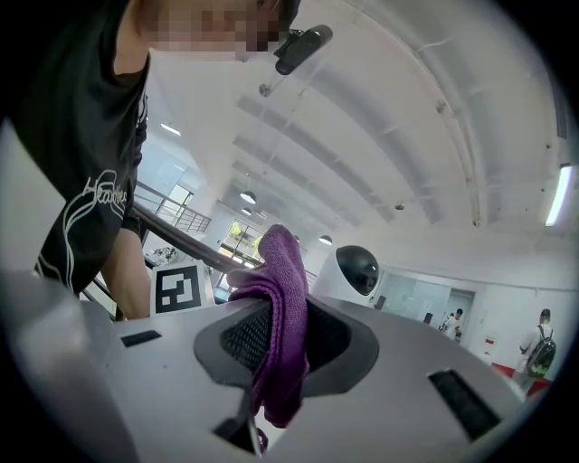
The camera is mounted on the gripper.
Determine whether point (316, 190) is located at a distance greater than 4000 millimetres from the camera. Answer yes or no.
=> Yes.
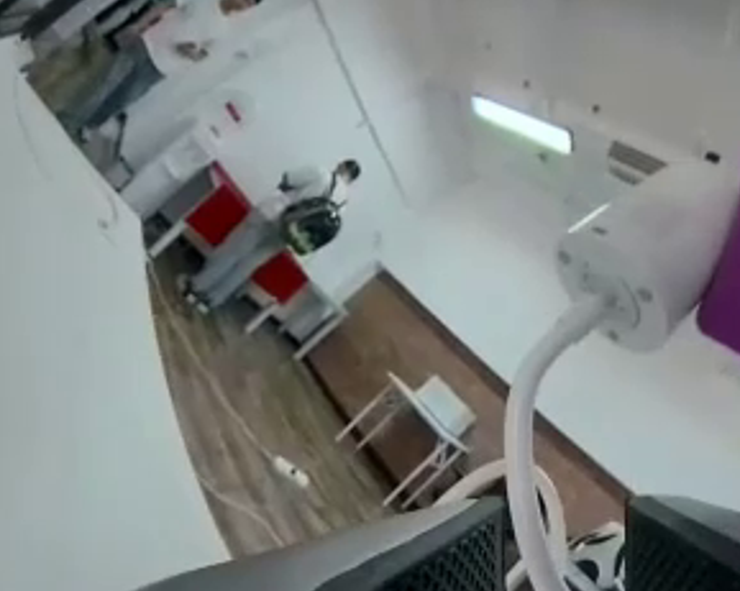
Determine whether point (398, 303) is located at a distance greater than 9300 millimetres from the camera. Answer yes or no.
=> No.
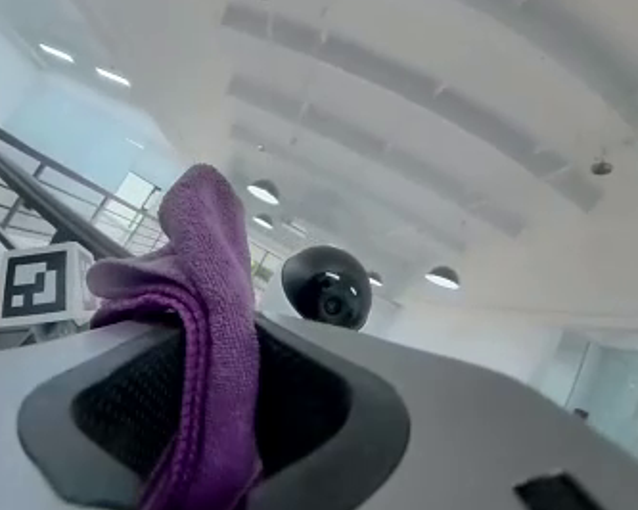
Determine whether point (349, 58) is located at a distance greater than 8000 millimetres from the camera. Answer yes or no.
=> No.
